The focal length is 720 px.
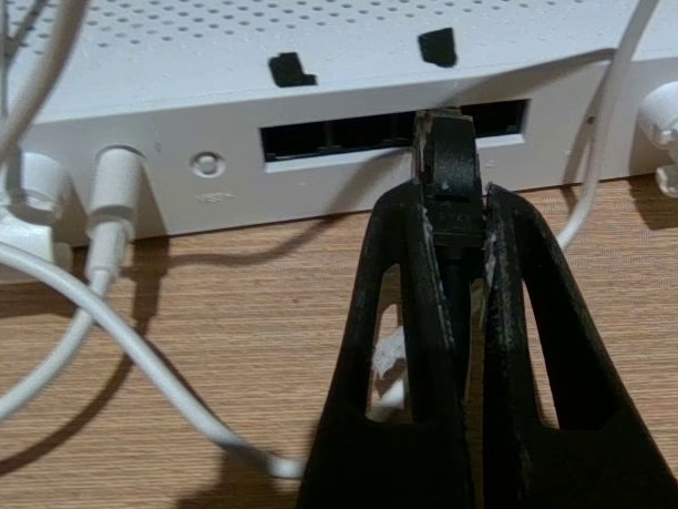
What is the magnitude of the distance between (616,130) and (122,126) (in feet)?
0.364

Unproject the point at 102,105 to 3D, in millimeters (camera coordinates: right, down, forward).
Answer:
(-48, -30, 149)

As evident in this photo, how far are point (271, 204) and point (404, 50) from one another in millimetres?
47

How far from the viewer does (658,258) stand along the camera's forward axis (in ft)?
0.533

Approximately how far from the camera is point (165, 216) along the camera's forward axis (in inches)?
6.61

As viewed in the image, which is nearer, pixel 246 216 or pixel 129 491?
pixel 129 491

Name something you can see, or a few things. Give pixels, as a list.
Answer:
- ethernet cable (447,164)
- thin white cord (27,263)

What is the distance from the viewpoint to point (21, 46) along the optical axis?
16.6 cm

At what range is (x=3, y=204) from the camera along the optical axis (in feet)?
0.474

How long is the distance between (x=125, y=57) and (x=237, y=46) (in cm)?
2.4

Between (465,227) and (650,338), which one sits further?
(650,338)

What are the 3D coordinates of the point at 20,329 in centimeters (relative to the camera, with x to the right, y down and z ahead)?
(-6.8, 1.6, 16.0)

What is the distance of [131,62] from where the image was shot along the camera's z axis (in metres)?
0.158

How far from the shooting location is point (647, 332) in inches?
5.87

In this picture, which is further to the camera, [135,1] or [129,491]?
[135,1]

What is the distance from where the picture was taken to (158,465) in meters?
0.136

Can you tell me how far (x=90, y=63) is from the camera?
0.523ft

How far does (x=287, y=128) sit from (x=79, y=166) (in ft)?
0.144
